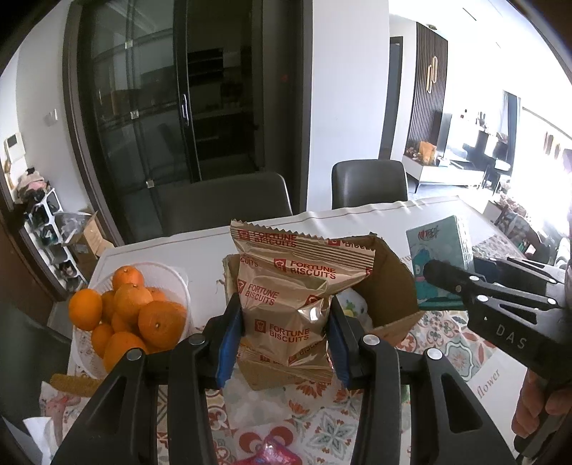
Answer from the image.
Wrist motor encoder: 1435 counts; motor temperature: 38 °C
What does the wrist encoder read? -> The wrist motor encoder reads 1435 counts.
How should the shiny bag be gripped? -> Grip it gently so the thin packaging doesn't burst or tear.
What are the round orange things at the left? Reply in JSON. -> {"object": "oranges"}
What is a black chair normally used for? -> It is normally used for sitting on.
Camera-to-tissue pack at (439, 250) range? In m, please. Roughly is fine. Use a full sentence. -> Judging by eye, the tissue pack at (439, 250) is 0.14m from the camera.
